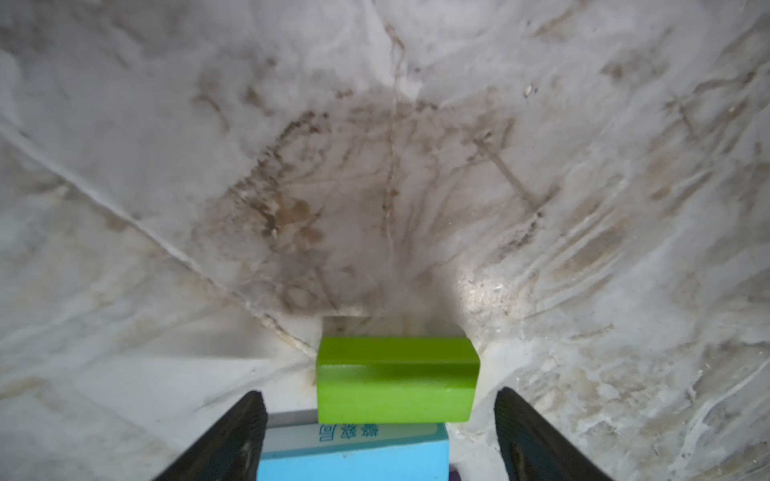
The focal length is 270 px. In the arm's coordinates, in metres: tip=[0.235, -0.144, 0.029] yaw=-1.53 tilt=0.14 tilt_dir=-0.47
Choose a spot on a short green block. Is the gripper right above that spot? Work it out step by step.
Short green block: at (396, 379)
Spot straight below the gripper: (379, 390)
Offset right in the picture ≈ 0.006 m
Offset up in the picture ≈ 0.004 m
Picture right, in the arm's axes = (cos(yaw), sin(yaw)) = (cos(-1.53), sin(-1.53)) = (0.041, -0.999)
Picture up, in the arm's axes = (-sin(yaw), cos(yaw)) = (0.999, 0.041)
Move = offset right × picture right + offset up × picture up = 0.006 × (0.041, -0.999) + 0.004 × (0.999, 0.041) = (0.004, -0.006) m
Goal = tip + move = (0.235, -0.144) + (0.004, -0.006) = (0.239, -0.150) m
Length of the move = √(0.004² + (-0.006)²) = 0.007 m
Lined up (within 0.02 m)? 0.007 < 0.02, so yes
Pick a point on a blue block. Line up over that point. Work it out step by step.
Blue block: at (354, 458)
Spot straight below the gripper: (379, 390)
Offset right in the picture ≈ -0.010 m
Offset up in the picture ≈ -0.035 m
Picture right, in the arm's axes = (cos(yaw), sin(yaw)) = (cos(-1.53), sin(-1.53)) = (0.041, -0.999)
Picture up, in the arm's axes = (-sin(yaw), cos(yaw)) = (0.999, 0.041)
Move = offset right × picture right + offset up × picture up = -0.010 × (0.041, -0.999) + (-0.035) × (0.999, 0.041) = (-0.035, 0.009) m
Goal = tip + move = (0.235, -0.144) + (-0.035, 0.009) = (0.200, -0.135) m
Length of the move = √((-0.035)² + 0.009²) = 0.036 m
Lined up before moving (within 0.02 m)? 0.036 ≥ 0.02, so no
